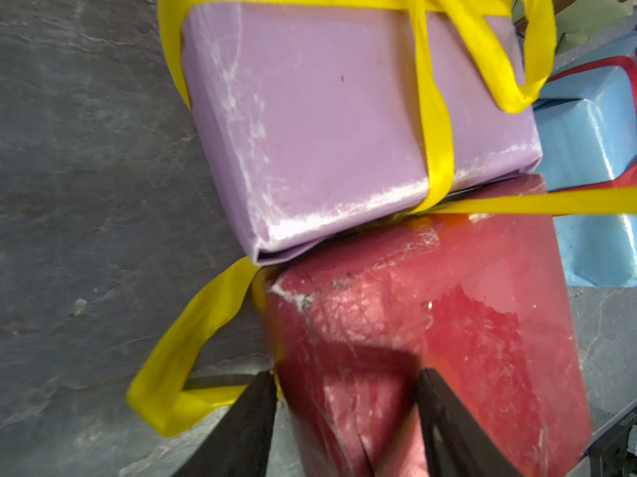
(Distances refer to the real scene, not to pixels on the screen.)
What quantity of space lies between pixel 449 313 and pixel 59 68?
0.177m

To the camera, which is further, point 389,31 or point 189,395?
point 189,395

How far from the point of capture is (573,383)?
12.5 cm

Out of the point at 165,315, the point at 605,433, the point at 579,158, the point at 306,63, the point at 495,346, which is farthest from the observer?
the point at 605,433

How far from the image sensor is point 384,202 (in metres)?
0.084

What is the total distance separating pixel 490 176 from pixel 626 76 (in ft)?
0.512

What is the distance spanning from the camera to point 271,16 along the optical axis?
0.073m

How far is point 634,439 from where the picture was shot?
0.285 meters

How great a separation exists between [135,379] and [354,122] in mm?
132

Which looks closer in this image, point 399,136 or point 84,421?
point 399,136

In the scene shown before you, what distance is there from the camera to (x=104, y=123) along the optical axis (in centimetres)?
12.1

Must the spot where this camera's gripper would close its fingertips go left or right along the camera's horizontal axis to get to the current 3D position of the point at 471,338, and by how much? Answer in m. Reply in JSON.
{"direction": "right", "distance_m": 0.051}

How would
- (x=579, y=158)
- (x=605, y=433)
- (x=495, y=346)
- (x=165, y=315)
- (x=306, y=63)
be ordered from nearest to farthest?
(x=306, y=63) < (x=495, y=346) < (x=165, y=315) < (x=579, y=158) < (x=605, y=433)

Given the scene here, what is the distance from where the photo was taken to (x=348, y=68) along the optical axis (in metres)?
0.082

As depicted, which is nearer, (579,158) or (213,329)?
(213,329)

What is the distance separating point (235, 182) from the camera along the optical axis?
0.070 m

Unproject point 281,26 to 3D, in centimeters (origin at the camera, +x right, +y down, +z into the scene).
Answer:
(-1.0, -5.5, 7.4)

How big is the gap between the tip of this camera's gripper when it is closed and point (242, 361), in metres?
0.063

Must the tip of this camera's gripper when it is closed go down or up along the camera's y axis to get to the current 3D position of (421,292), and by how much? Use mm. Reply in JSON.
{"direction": "up", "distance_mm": 32}

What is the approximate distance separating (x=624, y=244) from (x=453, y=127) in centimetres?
16.5

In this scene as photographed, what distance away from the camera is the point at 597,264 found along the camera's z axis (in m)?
0.176

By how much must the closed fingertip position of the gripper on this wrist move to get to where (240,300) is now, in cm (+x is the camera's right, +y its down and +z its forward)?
(-4.6, -2.1, 4.0)

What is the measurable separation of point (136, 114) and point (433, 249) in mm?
137

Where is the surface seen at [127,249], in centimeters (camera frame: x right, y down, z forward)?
(-8.1, 0.4, 12.2)

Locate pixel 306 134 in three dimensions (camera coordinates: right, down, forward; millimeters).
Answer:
(-3, -28, 76)

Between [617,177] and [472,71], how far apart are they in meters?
0.131

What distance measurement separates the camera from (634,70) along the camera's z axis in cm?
16.1
